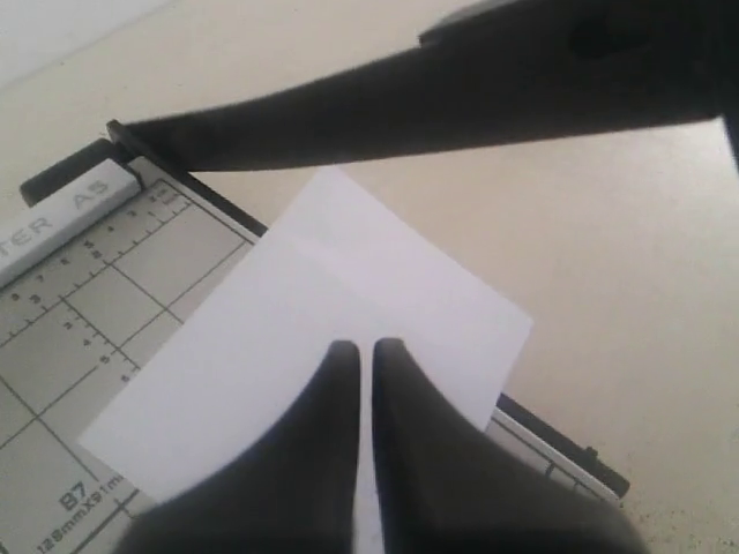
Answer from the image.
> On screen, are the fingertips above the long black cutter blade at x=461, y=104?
no
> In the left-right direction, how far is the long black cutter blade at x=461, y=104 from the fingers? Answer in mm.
right by 19 mm
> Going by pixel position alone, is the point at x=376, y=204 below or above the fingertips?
above
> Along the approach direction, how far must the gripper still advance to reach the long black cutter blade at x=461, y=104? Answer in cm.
2.6 cm
